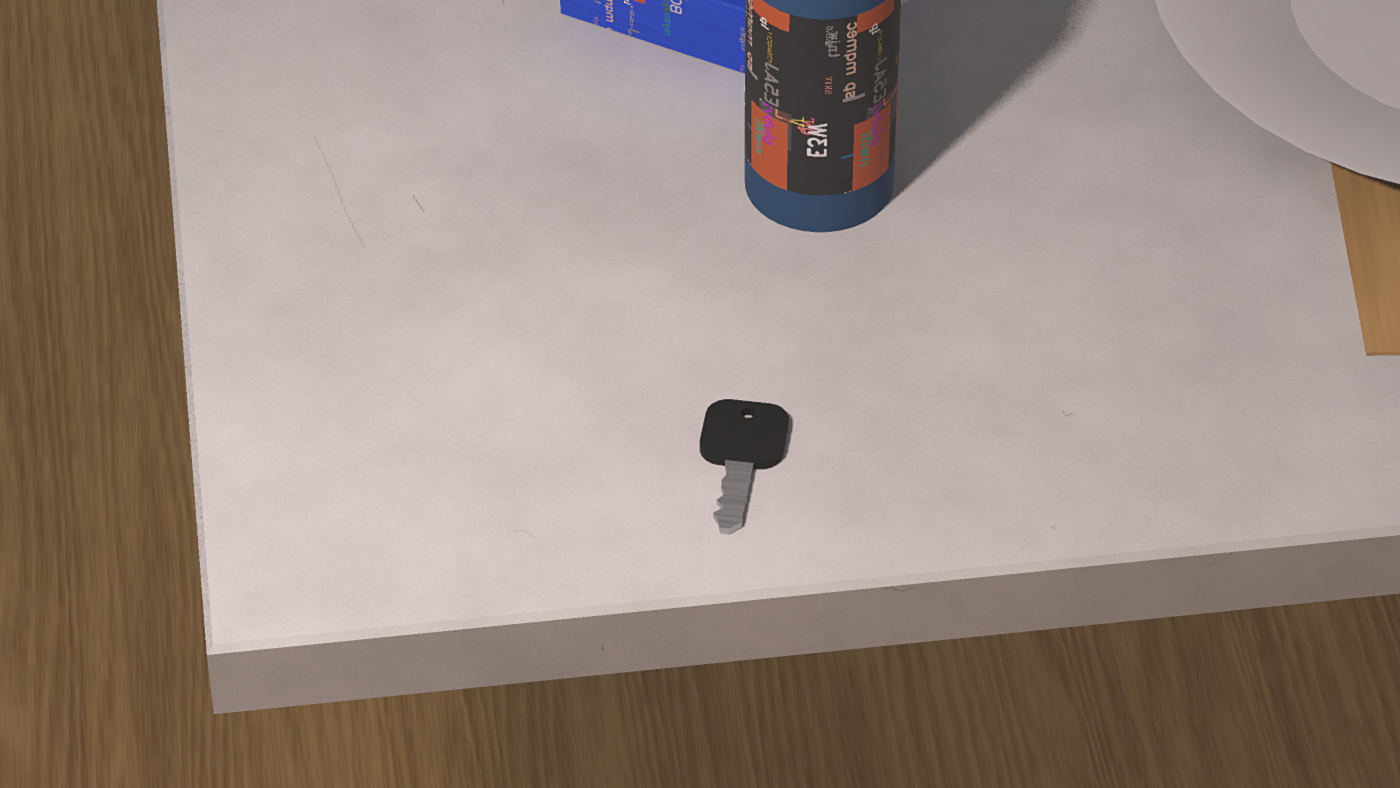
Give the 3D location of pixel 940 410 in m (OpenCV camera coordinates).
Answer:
(0.070, 0.005, 1.318)

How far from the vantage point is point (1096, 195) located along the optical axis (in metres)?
1.384

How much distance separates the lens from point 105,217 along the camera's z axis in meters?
2.628

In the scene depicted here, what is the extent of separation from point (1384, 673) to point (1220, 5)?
39.45 inches

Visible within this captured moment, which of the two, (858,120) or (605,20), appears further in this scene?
(605,20)

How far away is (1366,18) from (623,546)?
0.323 metres

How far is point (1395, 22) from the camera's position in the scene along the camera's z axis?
4.704 ft

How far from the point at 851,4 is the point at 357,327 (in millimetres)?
175

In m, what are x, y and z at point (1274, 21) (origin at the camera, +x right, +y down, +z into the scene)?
(0.181, -0.117, 1.430)

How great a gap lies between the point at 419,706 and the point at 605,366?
1.048 metres

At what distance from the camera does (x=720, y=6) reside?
1.410 meters

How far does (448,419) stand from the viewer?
51.81 inches

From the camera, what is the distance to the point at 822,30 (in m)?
1.317

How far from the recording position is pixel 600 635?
1.269 m

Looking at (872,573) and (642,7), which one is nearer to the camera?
(872,573)

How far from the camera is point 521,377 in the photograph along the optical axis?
4.358 feet

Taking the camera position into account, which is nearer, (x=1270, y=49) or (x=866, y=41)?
(x=866, y=41)
